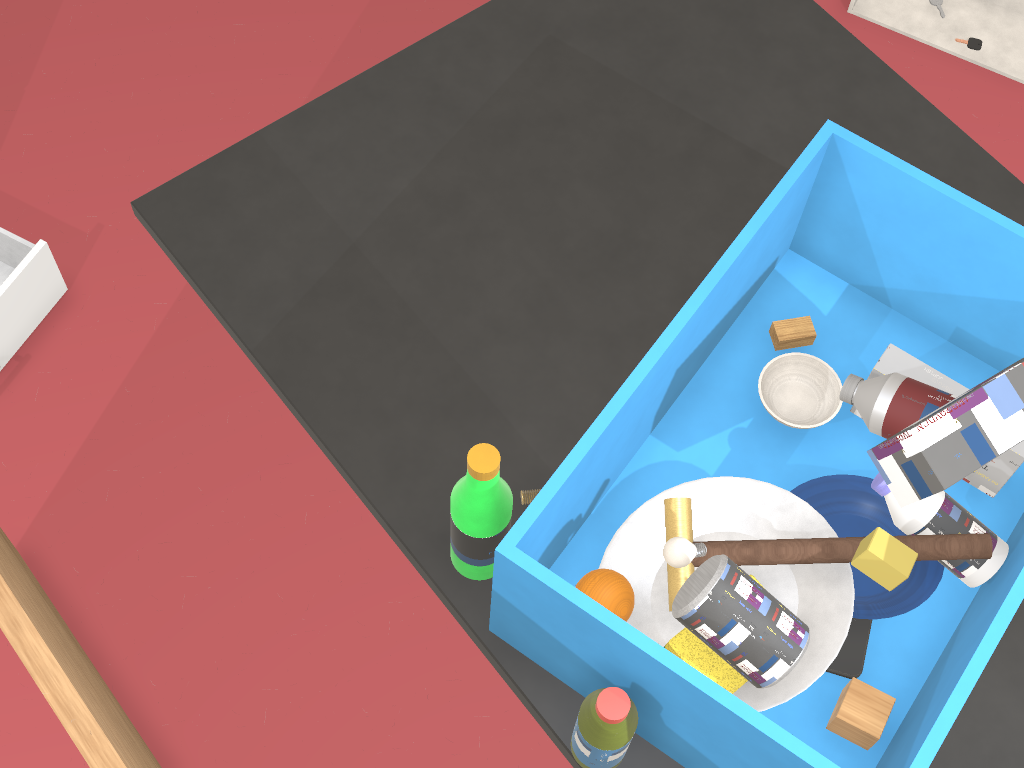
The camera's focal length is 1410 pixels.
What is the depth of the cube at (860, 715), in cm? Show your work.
Actual span: about 5.6 cm
Edges: (848, 739), (874, 688)
Span in pixels = sqrt((874 - 848)^2 + (739 - 688)^2) = 57 px
Distance from the camera = focal length * actual span / span in pixels = 1410 * 5.6 / 57 = 138.5 cm
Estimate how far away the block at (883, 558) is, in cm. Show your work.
Actual span: about 5.3 cm
Edges: (860, 542), (908, 575)
Span in pixels = sqrt((908 - 860)^2 + (575 - 542)^2) = 58 px
Distance from the camera = focal length * actual span / span in pixels = 1410 * 5.3 / 58 = 128.8 cm
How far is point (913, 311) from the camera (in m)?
1.606
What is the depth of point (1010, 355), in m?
1.560
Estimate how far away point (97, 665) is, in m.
2.037
